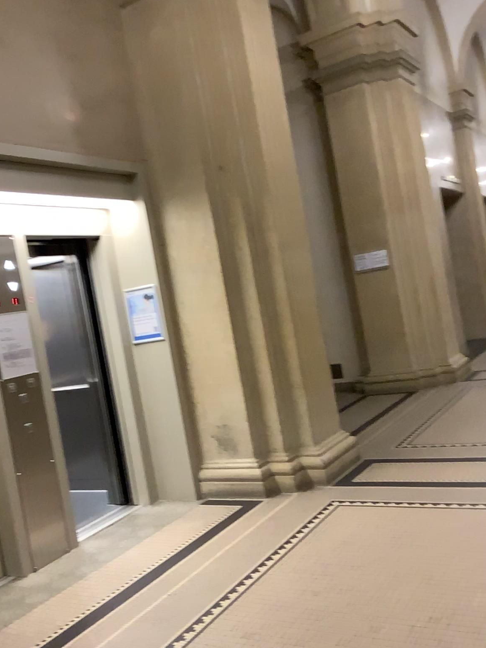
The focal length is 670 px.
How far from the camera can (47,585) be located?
3.97 meters

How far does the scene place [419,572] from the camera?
3.32m

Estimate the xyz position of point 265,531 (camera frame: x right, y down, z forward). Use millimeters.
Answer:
(139, 1308, 4247)

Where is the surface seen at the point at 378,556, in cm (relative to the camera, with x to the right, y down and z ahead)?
(72, 123, 359)

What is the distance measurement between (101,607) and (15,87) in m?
3.12

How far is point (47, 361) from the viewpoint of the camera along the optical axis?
15.4 ft

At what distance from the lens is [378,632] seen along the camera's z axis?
283 centimetres

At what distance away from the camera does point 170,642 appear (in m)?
3.02

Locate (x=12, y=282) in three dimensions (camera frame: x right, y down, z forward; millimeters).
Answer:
(-1535, -275, 4414)

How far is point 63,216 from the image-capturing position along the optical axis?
4.82 meters

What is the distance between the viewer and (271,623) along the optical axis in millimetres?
3043

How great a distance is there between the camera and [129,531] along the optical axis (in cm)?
467

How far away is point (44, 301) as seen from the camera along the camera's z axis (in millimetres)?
4698
